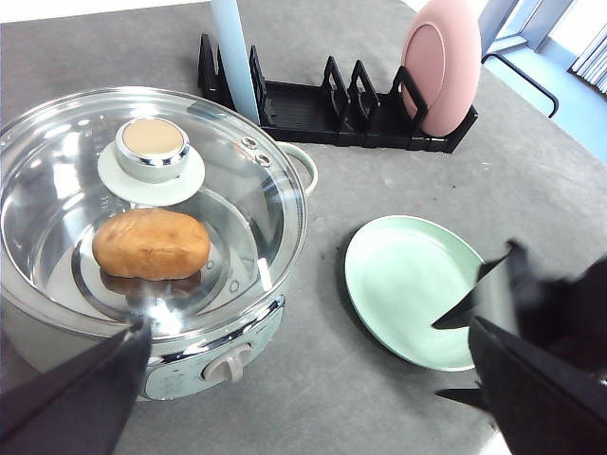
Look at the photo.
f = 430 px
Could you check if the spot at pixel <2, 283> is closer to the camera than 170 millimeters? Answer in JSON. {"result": false}
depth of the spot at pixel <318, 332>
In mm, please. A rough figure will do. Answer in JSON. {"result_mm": 457}
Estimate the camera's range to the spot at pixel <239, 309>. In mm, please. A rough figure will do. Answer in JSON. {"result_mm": 305}
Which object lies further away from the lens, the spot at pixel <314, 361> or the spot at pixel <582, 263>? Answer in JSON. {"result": "spot at pixel <582, 263>"}
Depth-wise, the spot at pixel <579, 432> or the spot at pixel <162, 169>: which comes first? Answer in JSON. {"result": "spot at pixel <579, 432>"}
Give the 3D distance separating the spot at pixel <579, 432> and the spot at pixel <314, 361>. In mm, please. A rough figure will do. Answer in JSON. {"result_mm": 379}
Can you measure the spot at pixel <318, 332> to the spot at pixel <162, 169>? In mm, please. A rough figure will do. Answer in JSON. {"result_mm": 250}
